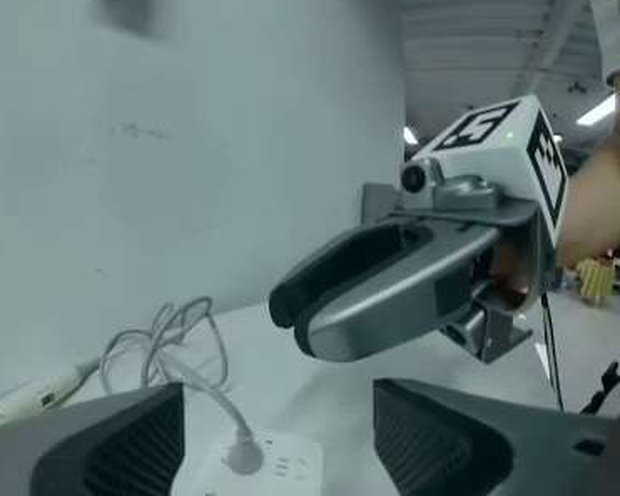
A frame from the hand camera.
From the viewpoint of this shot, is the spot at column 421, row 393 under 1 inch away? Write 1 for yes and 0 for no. 0
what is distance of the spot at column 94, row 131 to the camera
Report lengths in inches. 9.3 inches
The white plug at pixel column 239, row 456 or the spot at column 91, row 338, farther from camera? the spot at column 91, row 338
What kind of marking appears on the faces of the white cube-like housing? Black-and-white square fiducial-style patterns.
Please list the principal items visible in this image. The image shows gripper jaws at the lower edge, a second grey gripper bearing a marker cube, a white power strip with a plug, a coiled cable, a white surface, a pale wall and part of a person's arm.
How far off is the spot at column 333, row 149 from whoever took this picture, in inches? 32.4 inches
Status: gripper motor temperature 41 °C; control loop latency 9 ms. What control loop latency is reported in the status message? The reported control loop latency is 9 ms.
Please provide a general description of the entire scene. A grey gripper with a white marker housing extends from the right over a white surface, with a person's arm visible behind it. Below, a plug is inserted into a white power strip, and its cable lies in loose coils beside a pale wall. The jaws of the gripper carrying the camera are visible along the bottom edge, and an indoor space with ceiling lights appears in the background.
